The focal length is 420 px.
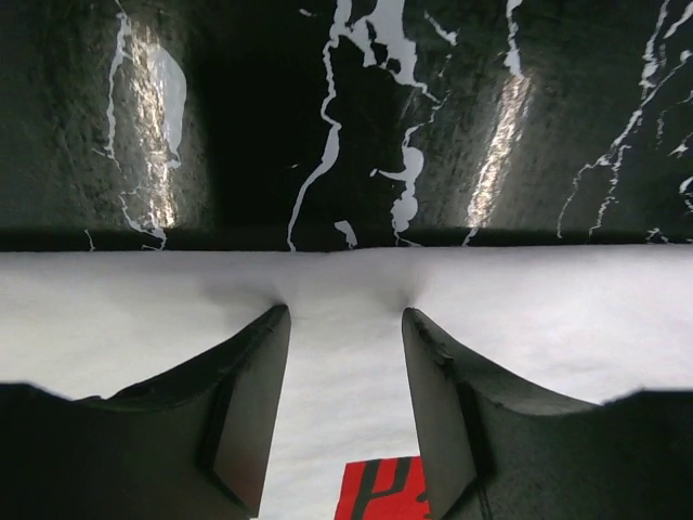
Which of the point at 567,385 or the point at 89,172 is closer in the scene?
the point at 89,172

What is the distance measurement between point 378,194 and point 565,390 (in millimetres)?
141

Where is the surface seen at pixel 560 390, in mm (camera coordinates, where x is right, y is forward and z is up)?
(100, 198, -60)

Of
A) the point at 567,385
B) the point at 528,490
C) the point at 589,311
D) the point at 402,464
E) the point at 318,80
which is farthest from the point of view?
the point at 402,464

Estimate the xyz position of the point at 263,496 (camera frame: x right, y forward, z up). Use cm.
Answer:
(-4.3, 21.6, -12.0)

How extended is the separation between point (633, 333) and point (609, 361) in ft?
0.057

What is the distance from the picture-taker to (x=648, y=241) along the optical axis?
161 millimetres

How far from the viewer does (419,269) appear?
0.486ft

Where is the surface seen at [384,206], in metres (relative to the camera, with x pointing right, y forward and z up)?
(0.012, 0.135, 0.018)

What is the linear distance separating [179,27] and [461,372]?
0.334 feet

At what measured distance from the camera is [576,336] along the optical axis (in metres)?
0.179

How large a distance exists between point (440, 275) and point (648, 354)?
0.398 ft

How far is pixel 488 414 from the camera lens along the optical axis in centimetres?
6.2

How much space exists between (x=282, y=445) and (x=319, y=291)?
0.088 meters

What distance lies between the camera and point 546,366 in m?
0.187

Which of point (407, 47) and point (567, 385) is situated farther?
point (567, 385)

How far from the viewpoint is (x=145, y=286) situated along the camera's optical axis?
134 millimetres

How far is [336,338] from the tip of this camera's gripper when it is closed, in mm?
14

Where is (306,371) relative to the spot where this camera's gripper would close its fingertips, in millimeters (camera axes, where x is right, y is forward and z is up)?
(-14, 18, -23)

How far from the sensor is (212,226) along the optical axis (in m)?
0.129

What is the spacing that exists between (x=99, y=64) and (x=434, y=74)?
3.34 inches

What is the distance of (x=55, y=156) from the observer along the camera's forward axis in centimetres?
11.0

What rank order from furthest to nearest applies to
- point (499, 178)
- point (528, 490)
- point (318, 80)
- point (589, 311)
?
1. point (589, 311)
2. point (499, 178)
3. point (318, 80)
4. point (528, 490)

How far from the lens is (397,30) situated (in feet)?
0.350

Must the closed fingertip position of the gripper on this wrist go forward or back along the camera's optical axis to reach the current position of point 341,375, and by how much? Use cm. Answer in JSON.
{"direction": "forward", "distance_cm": 2.2}

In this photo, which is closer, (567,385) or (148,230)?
(148,230)

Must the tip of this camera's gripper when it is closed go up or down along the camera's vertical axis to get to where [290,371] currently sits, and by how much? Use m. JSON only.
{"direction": "down", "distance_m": 0.023}
